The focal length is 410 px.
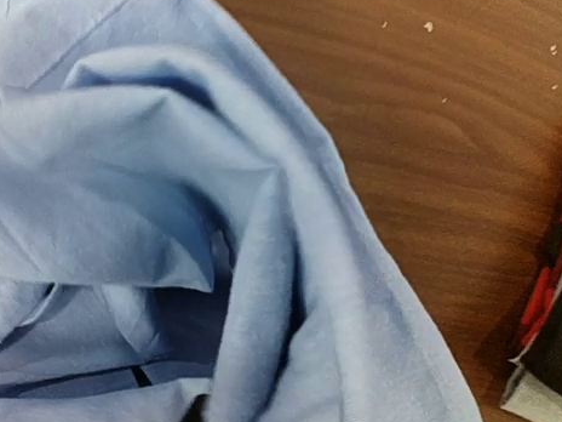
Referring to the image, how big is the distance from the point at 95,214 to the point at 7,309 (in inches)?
2.72

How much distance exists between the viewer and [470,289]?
8.25 inches

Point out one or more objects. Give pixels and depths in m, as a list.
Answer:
- blue shirt [103, 171]: 0.145 m

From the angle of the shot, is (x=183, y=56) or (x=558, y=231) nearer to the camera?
(x=183, y=56)

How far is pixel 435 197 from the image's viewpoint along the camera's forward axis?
217 mm

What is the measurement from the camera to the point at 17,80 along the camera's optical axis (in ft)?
0.621

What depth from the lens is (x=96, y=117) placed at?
0.133 metres

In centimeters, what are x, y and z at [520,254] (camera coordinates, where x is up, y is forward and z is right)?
(-2.7, 21.6, 14.3)

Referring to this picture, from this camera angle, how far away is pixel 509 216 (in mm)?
220

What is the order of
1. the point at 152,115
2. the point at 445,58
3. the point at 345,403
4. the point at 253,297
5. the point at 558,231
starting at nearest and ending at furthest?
the point at 345,403, the point at 253,297, the point at 152,115, the point at 558,231, the point at 445,58

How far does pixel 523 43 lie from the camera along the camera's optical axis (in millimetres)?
247

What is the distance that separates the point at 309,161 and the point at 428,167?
0.113 metres

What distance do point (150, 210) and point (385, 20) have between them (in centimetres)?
18.7

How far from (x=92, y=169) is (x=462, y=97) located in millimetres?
210

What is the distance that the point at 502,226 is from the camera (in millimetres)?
218

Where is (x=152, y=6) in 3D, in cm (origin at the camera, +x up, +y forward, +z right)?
(11.0, 19.4, -6.8)

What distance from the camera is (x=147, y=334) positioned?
0.179 meters

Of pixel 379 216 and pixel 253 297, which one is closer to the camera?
pixel 253 297
